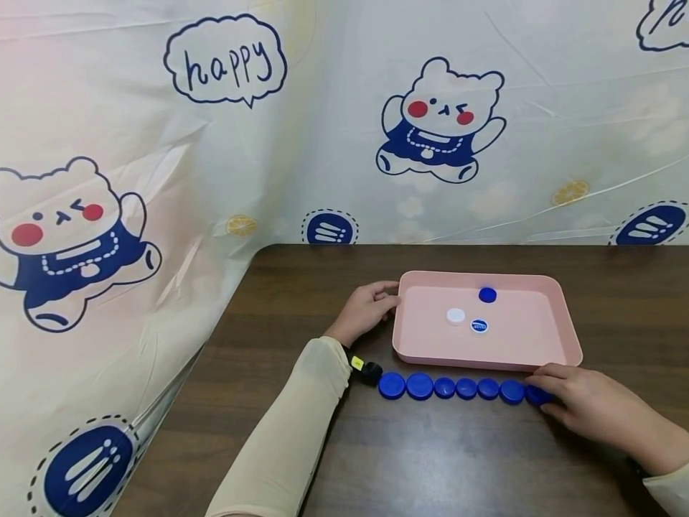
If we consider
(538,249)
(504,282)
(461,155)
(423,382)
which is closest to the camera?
(423,382)

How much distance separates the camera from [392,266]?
68.1 cm

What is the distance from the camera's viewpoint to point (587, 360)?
473 millimetres

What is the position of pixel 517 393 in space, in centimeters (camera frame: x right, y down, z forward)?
(23.7, 20.6, 43.9)

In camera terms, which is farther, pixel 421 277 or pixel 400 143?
pixel 421 277

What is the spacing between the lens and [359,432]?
1.495 feet

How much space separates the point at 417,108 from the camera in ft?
1.630

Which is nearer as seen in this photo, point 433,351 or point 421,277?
point 433,351

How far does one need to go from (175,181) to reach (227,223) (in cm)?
13.3

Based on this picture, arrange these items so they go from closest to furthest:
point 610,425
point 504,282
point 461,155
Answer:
1. point 610,425
2. point 461,155
3. point 504,282

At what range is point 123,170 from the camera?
1.646ft

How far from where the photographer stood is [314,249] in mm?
786

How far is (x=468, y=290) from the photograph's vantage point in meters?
0.591

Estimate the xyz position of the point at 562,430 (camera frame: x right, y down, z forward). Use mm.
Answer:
(282, 249, 408)

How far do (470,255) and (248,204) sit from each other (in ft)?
1.465

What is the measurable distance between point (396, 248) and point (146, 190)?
0.461 m

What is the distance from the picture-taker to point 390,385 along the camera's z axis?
0.487 m

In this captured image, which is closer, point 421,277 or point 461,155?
point 461,155

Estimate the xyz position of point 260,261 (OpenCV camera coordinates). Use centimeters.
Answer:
(-18.5, 0.6, 78.2)

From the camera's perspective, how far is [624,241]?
62.1 cm

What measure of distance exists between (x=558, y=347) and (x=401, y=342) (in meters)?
0.244

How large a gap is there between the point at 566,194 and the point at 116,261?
0.717 metres

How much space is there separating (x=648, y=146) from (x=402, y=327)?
503 mm
